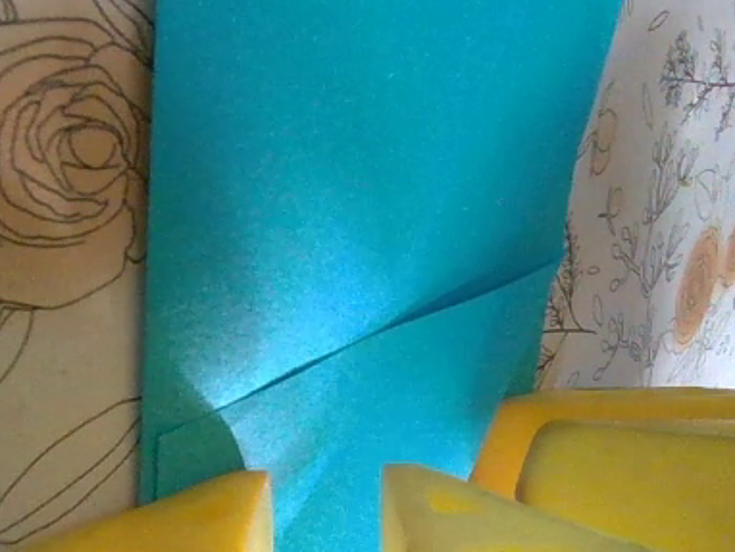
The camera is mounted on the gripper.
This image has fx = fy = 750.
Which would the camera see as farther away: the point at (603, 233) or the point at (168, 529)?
point at (603, 233)
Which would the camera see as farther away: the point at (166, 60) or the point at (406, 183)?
point at (406, 183)
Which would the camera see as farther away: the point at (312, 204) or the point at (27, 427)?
point at (312, 204)
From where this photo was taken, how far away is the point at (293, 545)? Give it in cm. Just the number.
10
